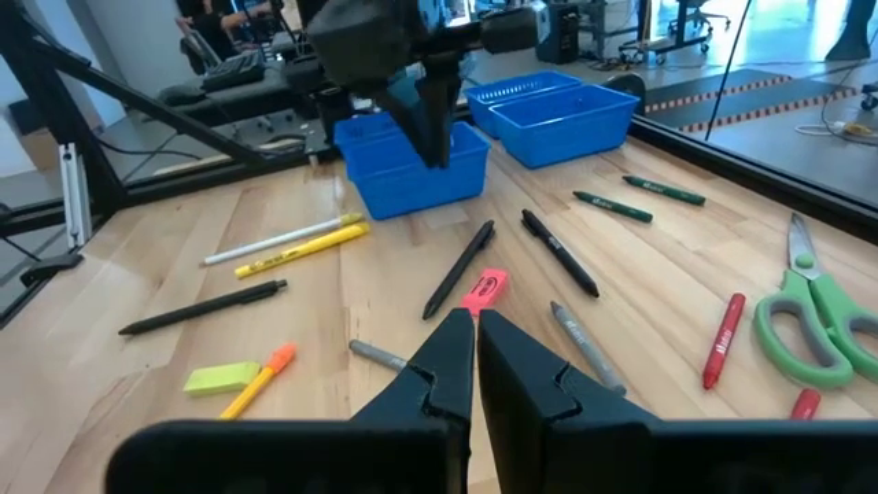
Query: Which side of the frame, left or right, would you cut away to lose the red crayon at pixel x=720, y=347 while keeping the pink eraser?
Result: right
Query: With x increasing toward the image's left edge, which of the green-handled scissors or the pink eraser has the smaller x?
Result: the green-handled scissors
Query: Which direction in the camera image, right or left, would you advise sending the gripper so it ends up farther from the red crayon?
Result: left
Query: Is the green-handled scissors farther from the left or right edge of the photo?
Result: left
